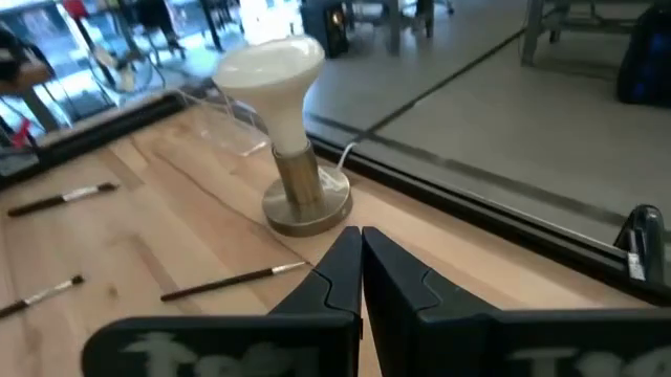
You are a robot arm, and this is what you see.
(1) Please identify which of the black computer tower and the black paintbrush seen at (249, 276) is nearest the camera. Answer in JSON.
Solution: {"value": "black paintbrush"}
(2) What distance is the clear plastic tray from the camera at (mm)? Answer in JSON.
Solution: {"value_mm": 601}
